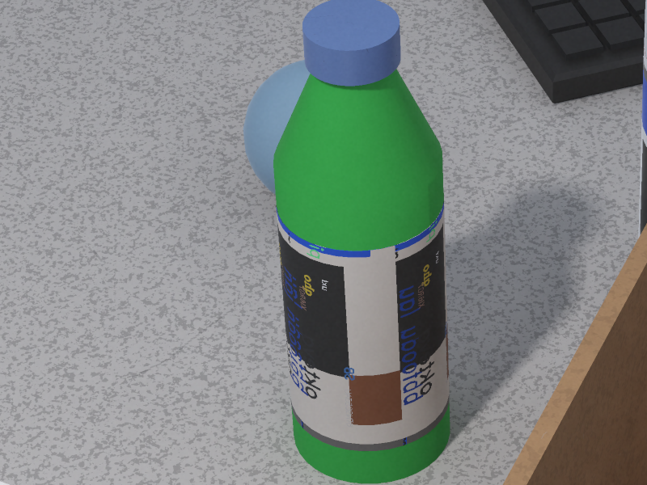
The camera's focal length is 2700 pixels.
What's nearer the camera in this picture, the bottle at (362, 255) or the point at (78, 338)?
the bottle at (362, 255)
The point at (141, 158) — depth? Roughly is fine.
around 1068 mm
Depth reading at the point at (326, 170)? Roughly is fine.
around 840 mm
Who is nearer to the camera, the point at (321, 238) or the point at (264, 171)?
the point at (321, 238)
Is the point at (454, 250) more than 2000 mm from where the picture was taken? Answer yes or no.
no
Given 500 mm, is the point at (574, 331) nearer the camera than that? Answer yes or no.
no
